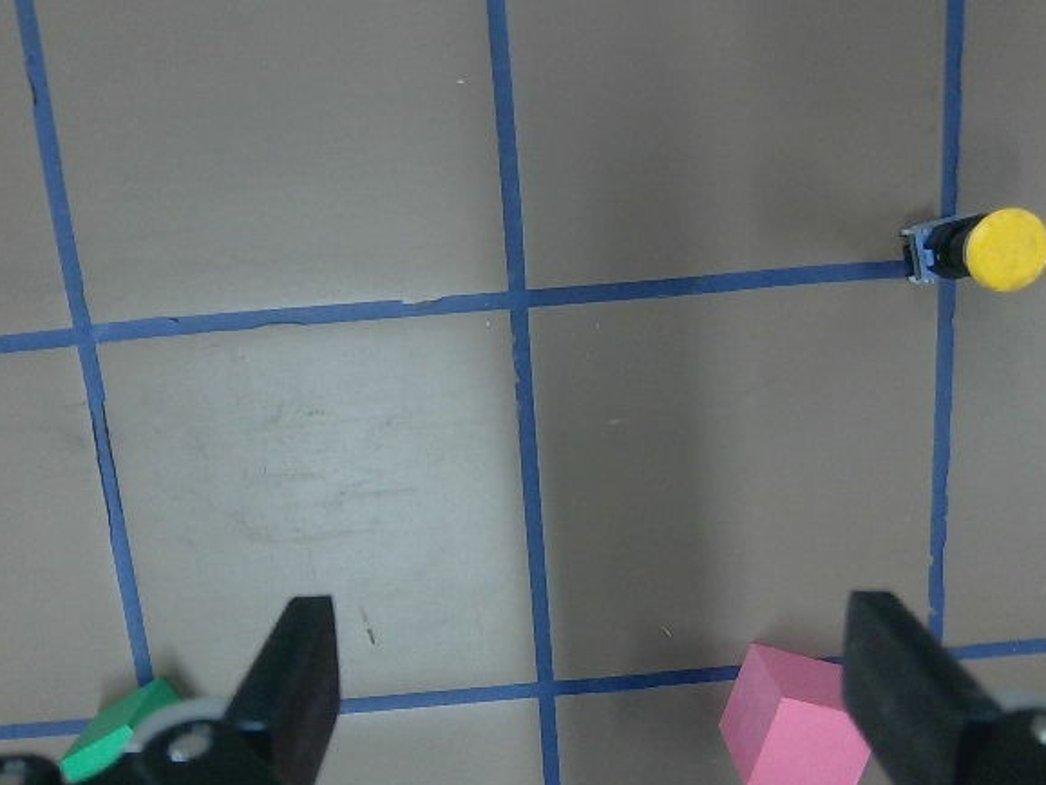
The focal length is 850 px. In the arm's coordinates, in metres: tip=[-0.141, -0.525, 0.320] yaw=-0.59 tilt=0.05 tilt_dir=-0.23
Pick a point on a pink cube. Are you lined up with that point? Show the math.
Pink cube: at (797, 747)
Where the gripper would land: (535, 363)
Offset right in the image ≈ 0.139 m
Offset up in the image ≈ -0.207 m
Image right, in the arm's axes = (cos(yaw), sin(yaw)) = (cos(-0.59), sin(-0.59)) = (0.831, -0.556)
Image up, in the arm's axes = (-sin(yaw), cos(yaw)) = (0.556, 0.831)
Move = offset right × image right + offset up × image up = 0.139 × (0.831, -0.556) + (-0.207) × (0.556, 0.831) = (0.000, -0.249) m
Goal = tip + move = (-0.141, -0.525) + (0.000, -0.249) = (-0.141, -0.774) m
Distance to move = √(0.000² + (-0.249)²) = 0.249 m
Lined up (within 0.02 m)? 0.249 ≥ 0.02, so no
